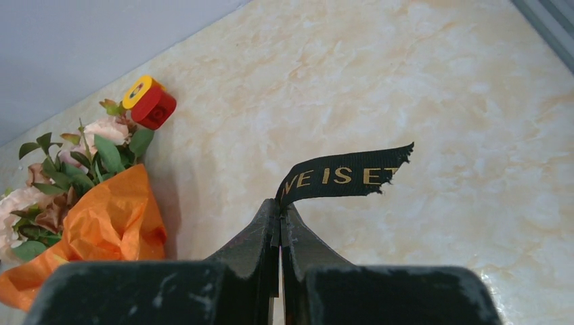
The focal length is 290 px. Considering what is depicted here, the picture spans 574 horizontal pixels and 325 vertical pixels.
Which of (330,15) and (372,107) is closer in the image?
(372,107)

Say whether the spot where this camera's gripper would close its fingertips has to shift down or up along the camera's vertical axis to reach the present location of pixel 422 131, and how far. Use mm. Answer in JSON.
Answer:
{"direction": "up", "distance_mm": 53}

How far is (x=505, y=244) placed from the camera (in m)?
0.23

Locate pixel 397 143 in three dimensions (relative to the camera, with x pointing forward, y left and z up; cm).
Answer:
(29.7, -11.2, 2.2)

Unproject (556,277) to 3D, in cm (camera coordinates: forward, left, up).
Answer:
(21.6, -20.0, -8.4)

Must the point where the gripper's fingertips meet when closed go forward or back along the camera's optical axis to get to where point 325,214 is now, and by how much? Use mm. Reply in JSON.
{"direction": "forward", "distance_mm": 153}

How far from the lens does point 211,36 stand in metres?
0.47

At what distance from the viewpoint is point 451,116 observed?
0.28 meters

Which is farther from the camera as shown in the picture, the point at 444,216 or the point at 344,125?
the point at 344,125

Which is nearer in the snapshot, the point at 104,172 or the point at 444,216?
the point at 444,216

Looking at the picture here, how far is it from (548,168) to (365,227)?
158 millimetres

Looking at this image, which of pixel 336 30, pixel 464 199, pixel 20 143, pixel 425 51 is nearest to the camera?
pixel 464 199

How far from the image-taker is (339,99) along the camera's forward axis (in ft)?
1.12

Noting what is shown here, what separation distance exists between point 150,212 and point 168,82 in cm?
25.5

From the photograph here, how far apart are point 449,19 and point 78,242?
0.46 metres

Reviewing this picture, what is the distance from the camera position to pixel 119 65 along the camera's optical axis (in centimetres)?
52.0

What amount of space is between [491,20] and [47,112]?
29.64 inches

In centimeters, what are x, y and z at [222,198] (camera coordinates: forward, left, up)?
(36.0, 8.0, -4.2)

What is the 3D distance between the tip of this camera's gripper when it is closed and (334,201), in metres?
0.16

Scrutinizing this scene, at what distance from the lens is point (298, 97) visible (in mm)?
365

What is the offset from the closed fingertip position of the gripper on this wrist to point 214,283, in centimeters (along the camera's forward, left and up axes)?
(-11.6, 0.4, 0.7)

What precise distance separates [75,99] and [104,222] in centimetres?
40.9

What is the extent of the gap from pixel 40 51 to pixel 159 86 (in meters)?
0.20

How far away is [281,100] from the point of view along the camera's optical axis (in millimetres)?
373

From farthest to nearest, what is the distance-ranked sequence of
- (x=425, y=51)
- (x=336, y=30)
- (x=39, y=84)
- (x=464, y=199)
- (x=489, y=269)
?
(x=39, y=84) → (x=336, y=30) → (x=425, y=51) → (x=464, y=199) → (x=489, y=269)

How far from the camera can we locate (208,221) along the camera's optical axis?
1.169ft

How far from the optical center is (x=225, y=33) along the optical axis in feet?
1.51
